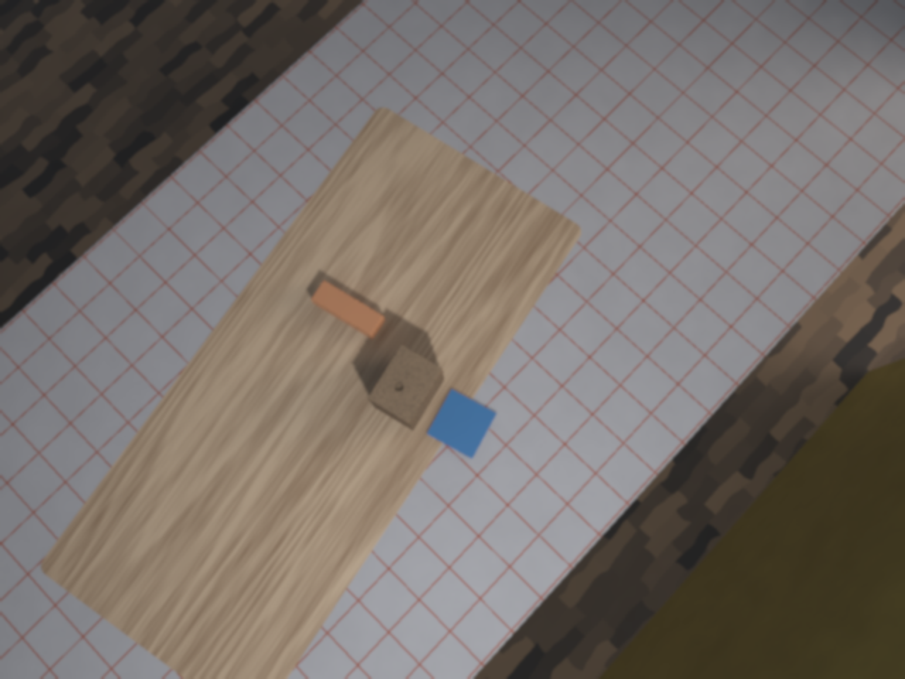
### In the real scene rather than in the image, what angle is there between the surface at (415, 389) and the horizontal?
Around 0°.

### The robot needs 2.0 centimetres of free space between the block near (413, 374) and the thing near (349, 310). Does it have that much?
Yes.

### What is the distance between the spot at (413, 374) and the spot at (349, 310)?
Around 10.9 centimetres.

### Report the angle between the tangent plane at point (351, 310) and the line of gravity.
Around 90°.

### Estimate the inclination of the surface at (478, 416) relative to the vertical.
Around 90°.

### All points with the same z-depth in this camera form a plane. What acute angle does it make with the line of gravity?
Around 78°.

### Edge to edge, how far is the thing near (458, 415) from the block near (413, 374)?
Around 1.2 centimetres.

